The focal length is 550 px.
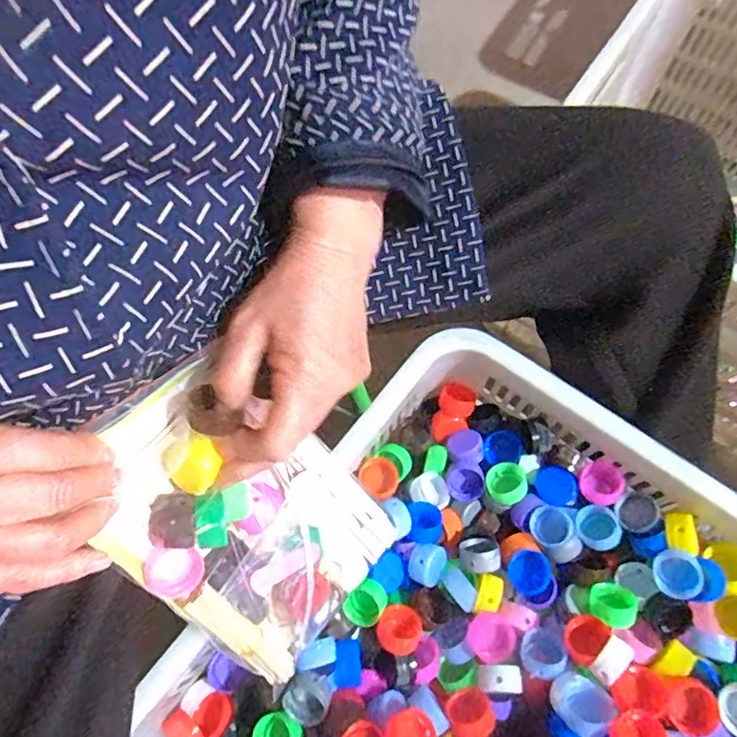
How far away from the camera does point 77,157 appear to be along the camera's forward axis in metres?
0.15

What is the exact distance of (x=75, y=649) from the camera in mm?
288

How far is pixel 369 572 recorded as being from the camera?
433 mm

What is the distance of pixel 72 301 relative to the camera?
155 millimetres

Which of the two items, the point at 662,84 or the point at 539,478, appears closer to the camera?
the point at 539,478

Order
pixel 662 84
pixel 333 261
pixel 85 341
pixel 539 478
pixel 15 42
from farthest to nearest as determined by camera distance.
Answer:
1. pixel 662 84
2. pixel 539 478
3. pixel 333 261
4. pixel 85 341
5. pixel 15 42

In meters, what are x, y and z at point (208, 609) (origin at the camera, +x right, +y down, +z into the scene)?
(-0.101, 0.151, 0.347)

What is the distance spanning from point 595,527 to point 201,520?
30.3cm

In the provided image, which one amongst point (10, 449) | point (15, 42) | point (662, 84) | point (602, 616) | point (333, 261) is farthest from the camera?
point (662, 84)

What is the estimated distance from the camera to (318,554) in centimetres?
37.8

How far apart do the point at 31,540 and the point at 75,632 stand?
2.81 inches

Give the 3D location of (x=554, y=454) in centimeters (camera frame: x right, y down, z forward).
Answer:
(15.5, 7.1, 46.0)

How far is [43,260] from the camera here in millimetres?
148

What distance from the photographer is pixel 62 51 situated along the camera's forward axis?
133 millimetres

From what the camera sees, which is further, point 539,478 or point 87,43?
point 539,478

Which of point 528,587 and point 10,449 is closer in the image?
point 10,449

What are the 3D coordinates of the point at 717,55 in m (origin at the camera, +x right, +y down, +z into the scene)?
(0.435, -0.390, 0.688)

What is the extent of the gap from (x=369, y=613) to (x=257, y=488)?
0.16 metres

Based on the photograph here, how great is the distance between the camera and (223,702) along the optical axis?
0.42 metres

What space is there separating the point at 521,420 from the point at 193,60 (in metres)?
0.40

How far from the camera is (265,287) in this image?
301 mm

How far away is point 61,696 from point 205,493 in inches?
4.67

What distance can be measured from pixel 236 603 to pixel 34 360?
9.76 inches
